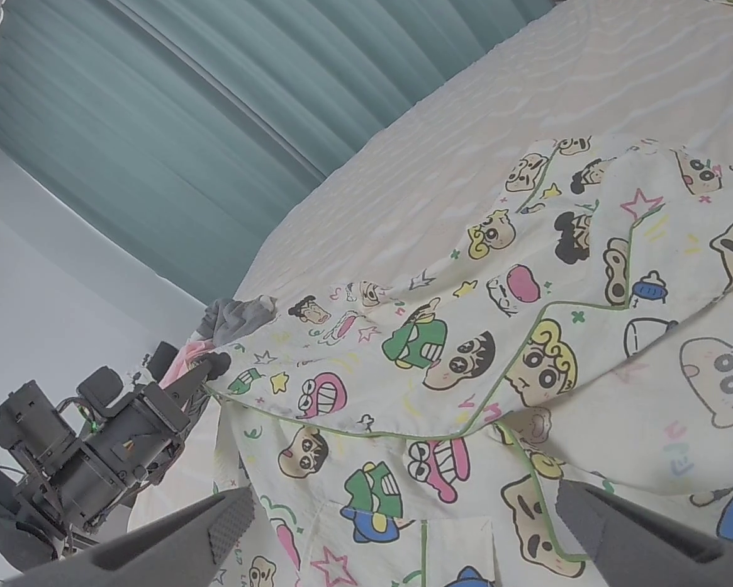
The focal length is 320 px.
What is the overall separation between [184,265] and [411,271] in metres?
2.403

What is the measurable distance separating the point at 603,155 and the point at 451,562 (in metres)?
0.325

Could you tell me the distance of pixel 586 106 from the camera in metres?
0.305

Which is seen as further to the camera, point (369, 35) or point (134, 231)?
point (134, 231)

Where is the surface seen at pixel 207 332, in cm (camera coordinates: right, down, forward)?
(-42.9, 9.8, 83.1)

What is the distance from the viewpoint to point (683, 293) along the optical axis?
0.119 metres

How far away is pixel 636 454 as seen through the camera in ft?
0.335

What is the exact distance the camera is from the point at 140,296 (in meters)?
2.241

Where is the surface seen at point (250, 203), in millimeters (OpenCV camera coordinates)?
(-679, -532, 1859)

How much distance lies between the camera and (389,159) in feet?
2.623

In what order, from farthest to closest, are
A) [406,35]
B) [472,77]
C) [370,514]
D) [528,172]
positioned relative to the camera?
1. [406,35]
2. [472,77]
3. [528,172]
4. [370,514]

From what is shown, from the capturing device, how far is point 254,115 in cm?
149.3

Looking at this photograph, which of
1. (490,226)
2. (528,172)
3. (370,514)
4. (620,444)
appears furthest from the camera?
(528,172)

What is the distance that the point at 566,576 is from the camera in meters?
0.093

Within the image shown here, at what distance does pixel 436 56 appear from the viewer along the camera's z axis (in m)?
1.200

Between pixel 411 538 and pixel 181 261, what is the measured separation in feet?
8.382

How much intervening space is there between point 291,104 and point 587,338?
5.433 feet

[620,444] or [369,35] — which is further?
[369,35]

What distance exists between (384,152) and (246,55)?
1.006 metres

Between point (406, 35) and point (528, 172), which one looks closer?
point (528, 172)

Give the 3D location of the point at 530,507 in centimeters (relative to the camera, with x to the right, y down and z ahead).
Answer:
(7.6, 9.9, 12.1)

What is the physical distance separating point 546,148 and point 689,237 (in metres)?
0.230

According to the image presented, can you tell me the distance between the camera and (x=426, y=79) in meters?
1.274
